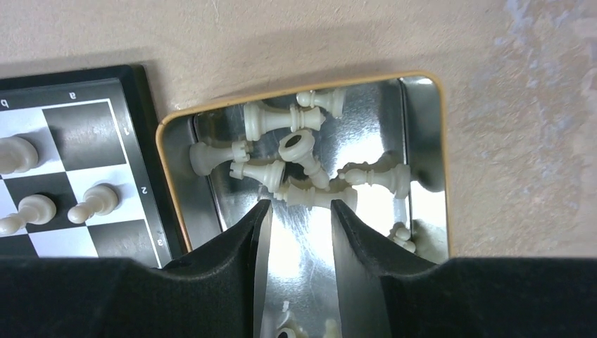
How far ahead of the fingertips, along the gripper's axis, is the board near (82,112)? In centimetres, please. 3.3cm
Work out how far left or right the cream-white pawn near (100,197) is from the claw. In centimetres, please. 10.1cm left
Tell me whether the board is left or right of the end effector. left
